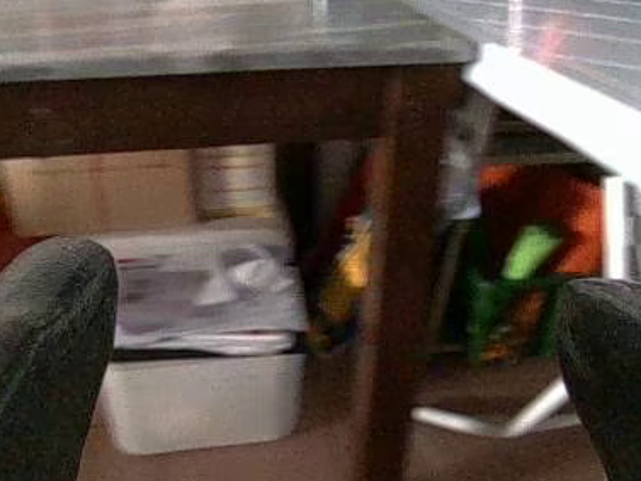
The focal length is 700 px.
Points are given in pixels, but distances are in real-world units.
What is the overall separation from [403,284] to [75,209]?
610 mm

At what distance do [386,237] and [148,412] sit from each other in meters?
0.528

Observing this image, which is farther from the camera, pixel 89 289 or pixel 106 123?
pixel 106 123

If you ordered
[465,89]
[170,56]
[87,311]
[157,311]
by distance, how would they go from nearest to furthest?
[87,311]
[170,56]
[465,89]
[157,311]

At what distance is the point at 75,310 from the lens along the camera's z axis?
0.081 metres

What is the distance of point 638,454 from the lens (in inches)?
3.22

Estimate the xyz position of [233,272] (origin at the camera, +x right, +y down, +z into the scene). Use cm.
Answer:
(-13.6, 5.0, 107.3)

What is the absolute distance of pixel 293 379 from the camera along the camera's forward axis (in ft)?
3.447

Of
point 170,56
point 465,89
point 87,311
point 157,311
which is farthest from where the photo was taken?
point 157,311

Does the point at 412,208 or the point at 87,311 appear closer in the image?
the point at 87,311

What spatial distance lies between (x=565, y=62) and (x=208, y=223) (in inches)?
28.32

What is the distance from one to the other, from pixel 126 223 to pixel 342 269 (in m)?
0.368

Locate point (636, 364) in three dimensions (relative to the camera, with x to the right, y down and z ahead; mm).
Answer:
(38, 15, 83)

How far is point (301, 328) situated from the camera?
1.003m

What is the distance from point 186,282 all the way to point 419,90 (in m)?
0.569

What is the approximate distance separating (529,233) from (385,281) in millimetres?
459

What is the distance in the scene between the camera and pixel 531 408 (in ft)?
3.028

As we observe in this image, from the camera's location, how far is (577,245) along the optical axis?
114.5 centimetres

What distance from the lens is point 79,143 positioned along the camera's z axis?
602 mm

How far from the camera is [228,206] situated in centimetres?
120.0

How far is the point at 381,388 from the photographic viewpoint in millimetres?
833

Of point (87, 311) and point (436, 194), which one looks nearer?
point (87, 311)

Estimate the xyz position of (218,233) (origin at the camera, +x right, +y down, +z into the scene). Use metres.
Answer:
(-0.170, -0.012, 1.140)
